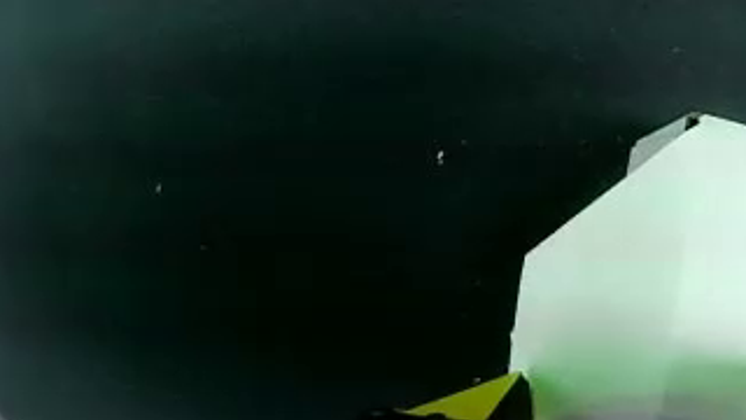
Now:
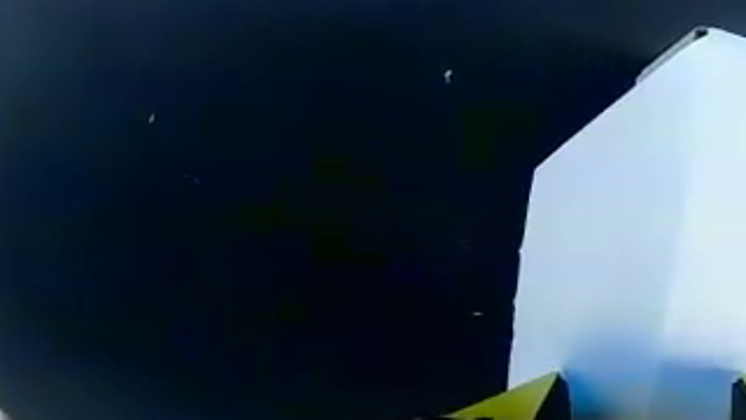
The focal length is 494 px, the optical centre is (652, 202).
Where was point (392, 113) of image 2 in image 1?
[391, 189]
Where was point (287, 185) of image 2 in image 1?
[294, 254]
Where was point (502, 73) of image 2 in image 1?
[495, 150]
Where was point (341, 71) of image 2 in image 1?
[340, 146]
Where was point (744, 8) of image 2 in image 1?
[737, 73]
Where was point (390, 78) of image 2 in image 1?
[387, 154]
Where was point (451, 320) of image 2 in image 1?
[452, 381]
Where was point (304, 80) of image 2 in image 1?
[304, 154]
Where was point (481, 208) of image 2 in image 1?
[478, 280]
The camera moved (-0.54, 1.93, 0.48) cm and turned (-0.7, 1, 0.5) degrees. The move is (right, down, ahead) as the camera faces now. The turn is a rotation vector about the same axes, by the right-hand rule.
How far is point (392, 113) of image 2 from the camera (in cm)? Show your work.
Match in image 1: (391, 189)
Lens distortion: too large to triangulate
Depth ≈ 11.8 cm
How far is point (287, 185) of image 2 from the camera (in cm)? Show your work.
Match in image 1: (294, 254)
Lens distortion: too large to triangulate
Depth ≈ 10.8 cm
